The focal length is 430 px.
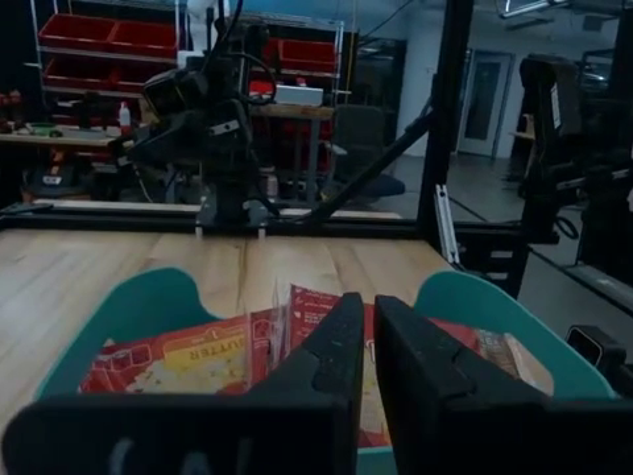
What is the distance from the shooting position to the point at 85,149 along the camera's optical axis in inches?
113.22

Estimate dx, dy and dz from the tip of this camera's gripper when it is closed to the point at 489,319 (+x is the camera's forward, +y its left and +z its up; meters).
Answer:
(0.203, -0.115, -0.041)

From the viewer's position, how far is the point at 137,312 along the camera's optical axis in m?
0.292

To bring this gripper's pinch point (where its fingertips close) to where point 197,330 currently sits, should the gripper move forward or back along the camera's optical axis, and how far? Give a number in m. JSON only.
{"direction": "forward", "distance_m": 0.164}

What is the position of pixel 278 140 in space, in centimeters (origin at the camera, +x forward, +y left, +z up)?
(325.1, 28.0, 73.3)

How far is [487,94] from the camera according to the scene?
5.253m

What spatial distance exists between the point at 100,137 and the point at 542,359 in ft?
10.155

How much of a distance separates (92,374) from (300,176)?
3197 millimetres

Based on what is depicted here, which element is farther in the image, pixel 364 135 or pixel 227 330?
pixel 364 135

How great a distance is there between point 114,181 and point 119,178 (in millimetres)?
52

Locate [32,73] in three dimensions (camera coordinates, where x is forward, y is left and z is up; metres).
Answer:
(3.849, 2.500, 1.447)

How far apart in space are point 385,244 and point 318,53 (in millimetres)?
3259

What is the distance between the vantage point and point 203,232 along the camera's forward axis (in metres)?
0.759

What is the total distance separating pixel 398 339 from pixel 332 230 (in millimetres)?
707

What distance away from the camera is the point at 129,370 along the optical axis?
0.246 meters

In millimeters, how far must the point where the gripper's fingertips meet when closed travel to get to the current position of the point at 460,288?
253

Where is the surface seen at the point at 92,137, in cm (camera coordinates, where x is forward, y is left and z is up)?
(282.2, 144.7, 64.6)

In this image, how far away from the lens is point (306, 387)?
0.200 ft

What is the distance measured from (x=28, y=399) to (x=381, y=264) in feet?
1.573

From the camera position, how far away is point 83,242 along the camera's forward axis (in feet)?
2.238

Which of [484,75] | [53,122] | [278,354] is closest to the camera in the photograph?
[278,354]

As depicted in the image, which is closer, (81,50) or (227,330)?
(227,330)

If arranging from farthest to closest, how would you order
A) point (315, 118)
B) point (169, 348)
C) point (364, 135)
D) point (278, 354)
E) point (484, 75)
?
point (484, 75)
point (364, 135)
point (315, 118)
point (169, 348)
point (278, 354)

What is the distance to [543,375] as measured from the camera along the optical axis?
9.96 inches

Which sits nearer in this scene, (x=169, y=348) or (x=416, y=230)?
(x=169, y=348)

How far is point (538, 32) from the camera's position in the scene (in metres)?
5.164

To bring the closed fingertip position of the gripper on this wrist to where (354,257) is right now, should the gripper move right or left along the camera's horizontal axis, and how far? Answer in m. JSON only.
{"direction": "right", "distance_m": 0.048}
